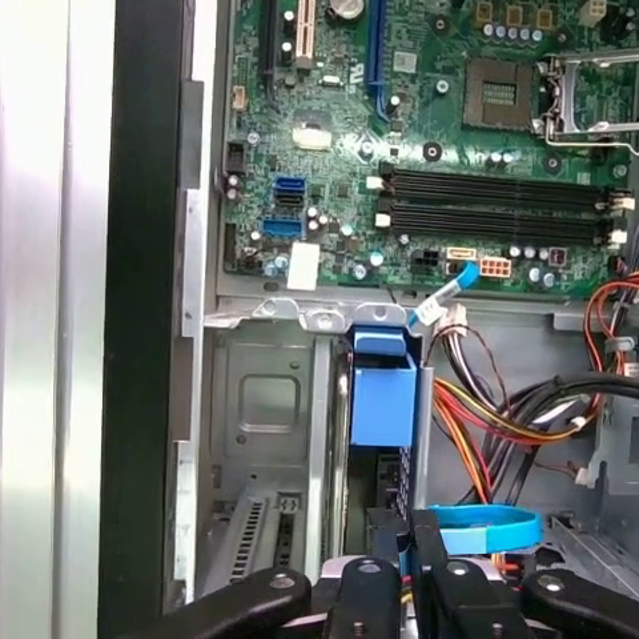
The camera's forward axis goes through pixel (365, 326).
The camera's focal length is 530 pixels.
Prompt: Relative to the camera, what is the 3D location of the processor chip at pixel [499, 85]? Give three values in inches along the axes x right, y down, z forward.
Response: (3.2, -5.6, 12.3)

